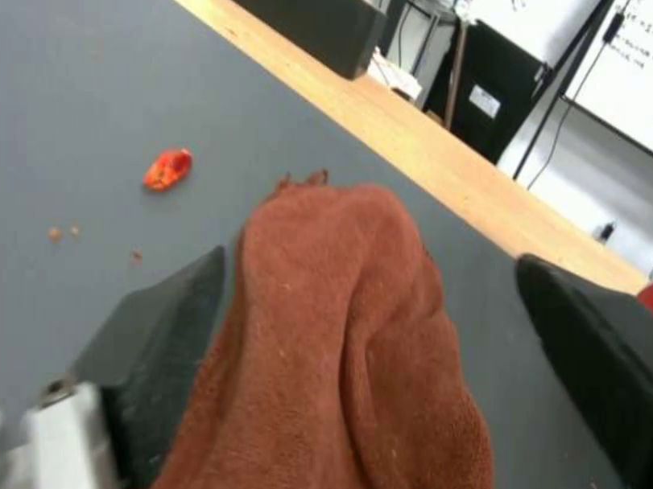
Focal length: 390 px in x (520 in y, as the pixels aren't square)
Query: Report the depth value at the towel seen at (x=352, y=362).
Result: 0.149m
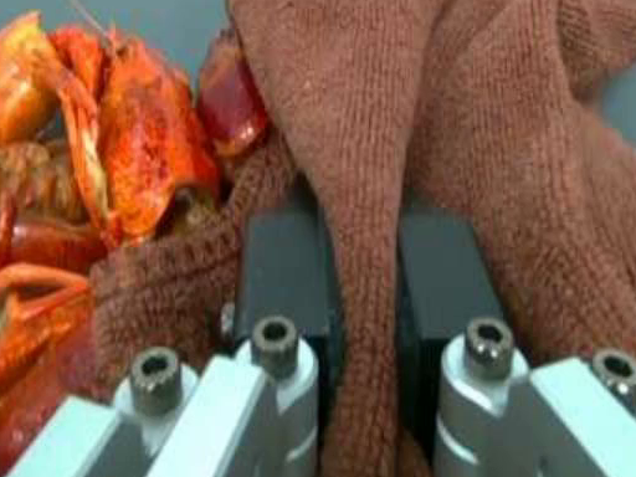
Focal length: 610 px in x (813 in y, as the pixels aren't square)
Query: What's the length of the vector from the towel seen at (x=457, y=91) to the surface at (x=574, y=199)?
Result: 0.039m
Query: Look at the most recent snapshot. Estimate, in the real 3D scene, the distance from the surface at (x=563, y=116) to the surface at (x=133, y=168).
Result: 0.104m
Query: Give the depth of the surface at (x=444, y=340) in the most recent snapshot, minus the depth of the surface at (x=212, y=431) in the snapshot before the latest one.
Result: -0.025m
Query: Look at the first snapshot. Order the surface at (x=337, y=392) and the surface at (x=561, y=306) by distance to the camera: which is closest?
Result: The surface at (x=561, y=306)
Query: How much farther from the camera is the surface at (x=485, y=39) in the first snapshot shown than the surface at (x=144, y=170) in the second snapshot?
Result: 2.047m
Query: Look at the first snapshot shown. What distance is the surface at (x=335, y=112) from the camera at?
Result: 0.421m
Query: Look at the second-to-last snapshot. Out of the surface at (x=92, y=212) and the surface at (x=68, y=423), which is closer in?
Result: The surface at (x=68, y=423)
